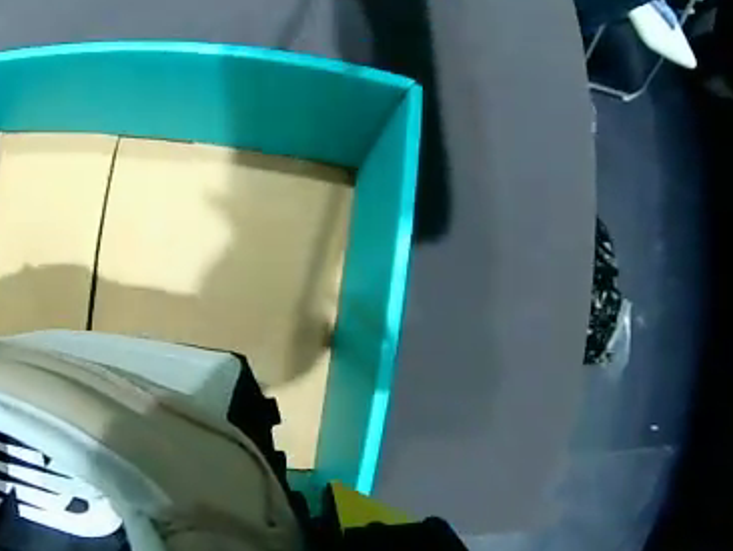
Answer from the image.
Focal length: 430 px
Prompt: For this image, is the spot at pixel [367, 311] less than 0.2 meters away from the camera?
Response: No

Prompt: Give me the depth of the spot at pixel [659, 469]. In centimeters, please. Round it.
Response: I'd say 153 centimeters.

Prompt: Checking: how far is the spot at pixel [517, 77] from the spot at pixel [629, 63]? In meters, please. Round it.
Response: That's roughly 1.83 meters.

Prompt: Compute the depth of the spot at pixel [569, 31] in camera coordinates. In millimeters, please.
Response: The camera is 462 millimeters from the spot at pixel [569, 31].

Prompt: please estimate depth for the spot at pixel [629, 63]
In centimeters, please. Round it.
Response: Estimated at 159 centimeters.

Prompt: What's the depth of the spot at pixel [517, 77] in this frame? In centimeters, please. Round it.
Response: That's 43 centimeters.

